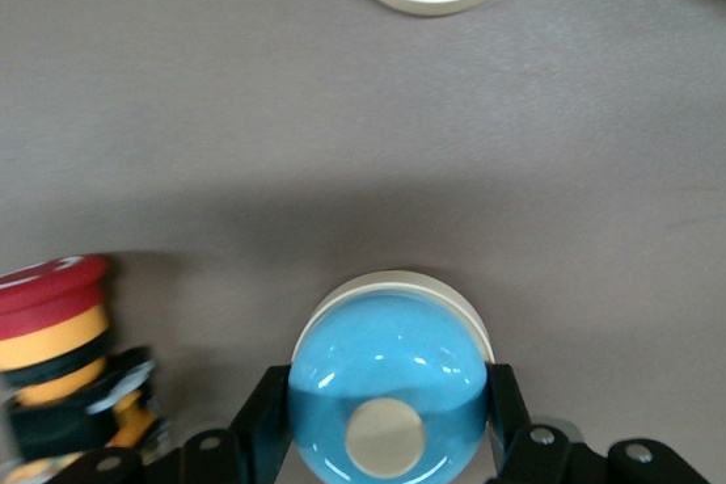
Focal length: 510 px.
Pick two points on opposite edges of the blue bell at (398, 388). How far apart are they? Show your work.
Real span ≈ 5.3 cm
Edges: (289, 379), (486, 396)
Apparent span = √((486 − 289)² + (396 − 379)²) = 198 px
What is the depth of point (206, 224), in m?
0.166
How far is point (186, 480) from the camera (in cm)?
9.8
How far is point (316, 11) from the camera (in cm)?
15.9
